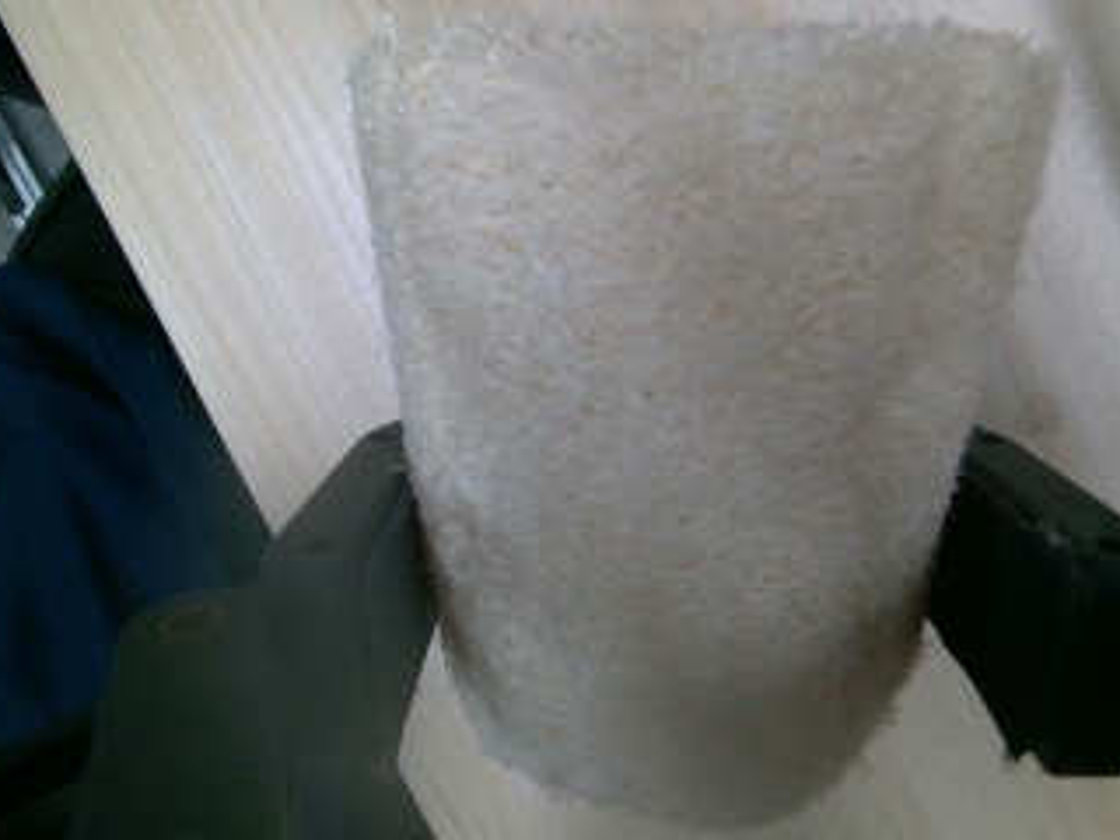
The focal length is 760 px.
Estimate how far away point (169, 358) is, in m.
0.257
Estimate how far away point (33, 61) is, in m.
0.168
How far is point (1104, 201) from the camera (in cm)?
10.2
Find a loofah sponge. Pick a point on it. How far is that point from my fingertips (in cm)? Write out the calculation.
Where the fingertips would meet: pixel (668, 463), depth ≈ 11.2 cm
Loofah sponge: pixel (698, 218), depth ≈ 5.2 cm
Forward = object depth − fingertip depth = 5.2 − 11.2 = -6.0 cm
Right of the fingertips ≈ -0.3 cm
Down from the fingertips ≈ -2.0 cm
Straight-line distance = √(forward² + right² + down²) = √((-6.0)² + (-0.3)² + (-2.0)²) = 6.3 cm
